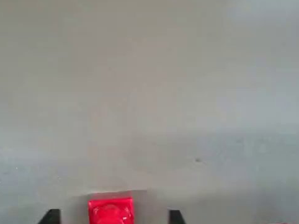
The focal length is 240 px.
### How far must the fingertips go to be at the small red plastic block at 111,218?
About 5 millimeters straight-line.

